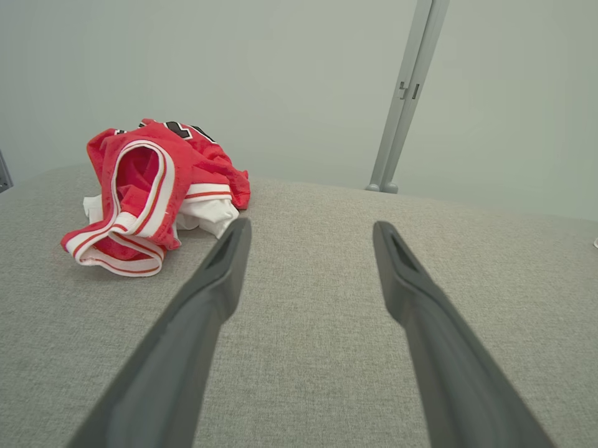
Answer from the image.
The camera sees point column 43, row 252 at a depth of 26.8 cm.
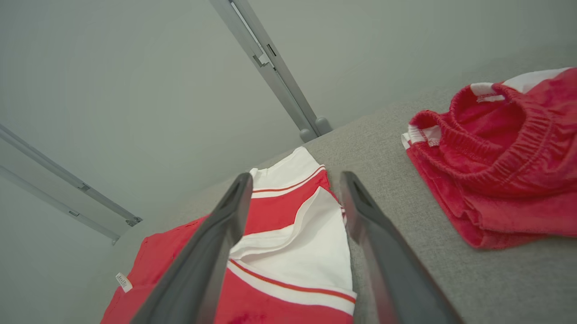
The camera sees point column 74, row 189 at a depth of 89.8 cm.
